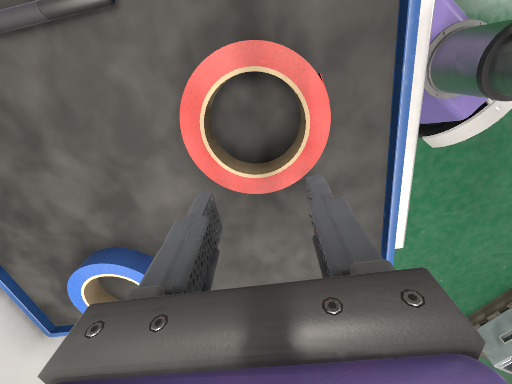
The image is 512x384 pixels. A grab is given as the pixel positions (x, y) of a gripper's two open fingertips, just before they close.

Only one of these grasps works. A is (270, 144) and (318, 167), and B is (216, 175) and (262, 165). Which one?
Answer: A

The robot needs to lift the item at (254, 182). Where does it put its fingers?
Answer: [[284, 127], [335, 134]]

